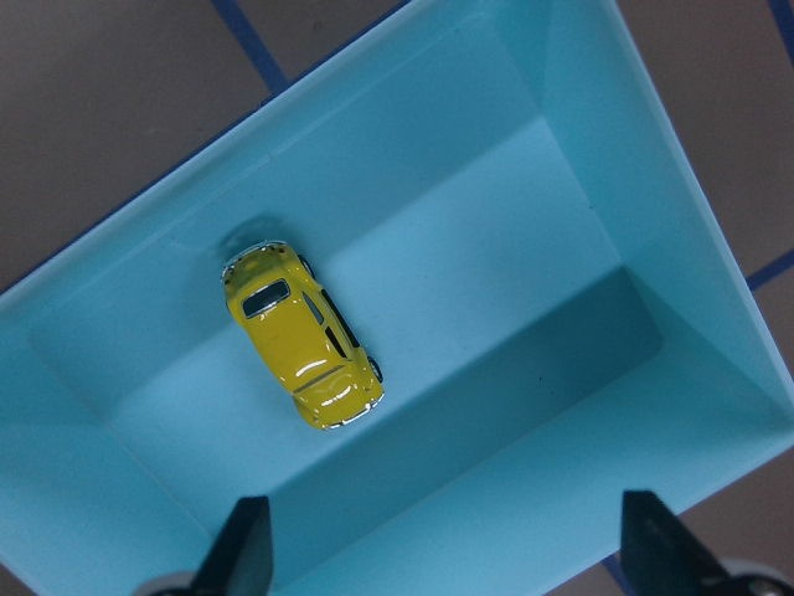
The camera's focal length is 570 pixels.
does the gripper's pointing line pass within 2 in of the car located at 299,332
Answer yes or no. no
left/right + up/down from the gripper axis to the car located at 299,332 60 mm to the left, 32 mm up
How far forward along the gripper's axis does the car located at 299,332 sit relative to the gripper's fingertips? 117 mm
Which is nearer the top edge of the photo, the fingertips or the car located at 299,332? the car located at 299,332
